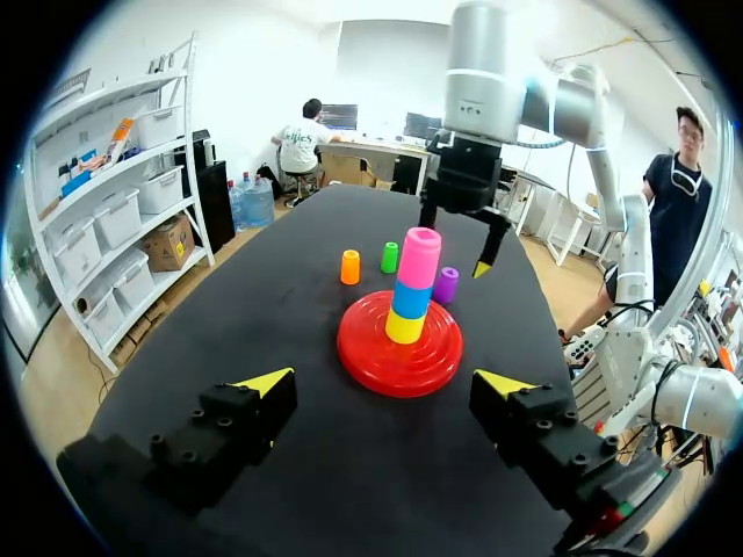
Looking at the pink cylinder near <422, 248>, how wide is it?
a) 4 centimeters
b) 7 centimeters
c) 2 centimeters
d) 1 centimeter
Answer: a
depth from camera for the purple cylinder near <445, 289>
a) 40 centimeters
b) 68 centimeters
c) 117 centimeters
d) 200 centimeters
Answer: a
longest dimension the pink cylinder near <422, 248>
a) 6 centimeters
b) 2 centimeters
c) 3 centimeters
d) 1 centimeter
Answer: a
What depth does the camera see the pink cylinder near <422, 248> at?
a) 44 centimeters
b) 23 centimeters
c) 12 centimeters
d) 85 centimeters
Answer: b
